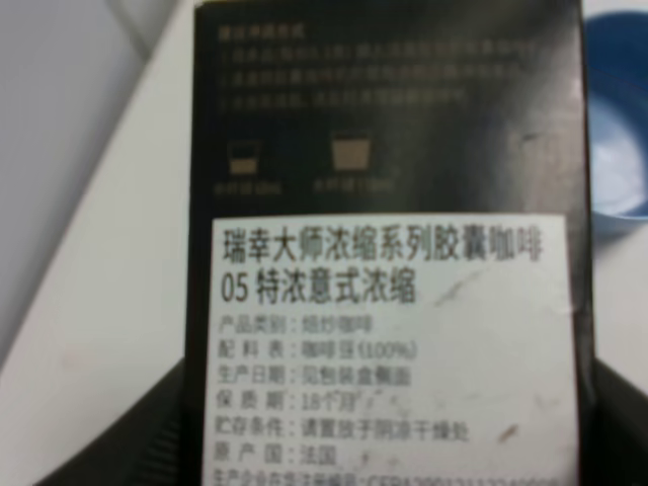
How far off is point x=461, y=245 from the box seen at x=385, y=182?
13 millimeters

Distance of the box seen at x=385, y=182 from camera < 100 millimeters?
yes

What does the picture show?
A dark box of coffee capsules with a white Chinese label is seen close up over a white surface, with a round blue object partly visible on the right.

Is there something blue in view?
Yes, at the right edge.

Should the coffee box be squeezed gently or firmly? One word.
Gently

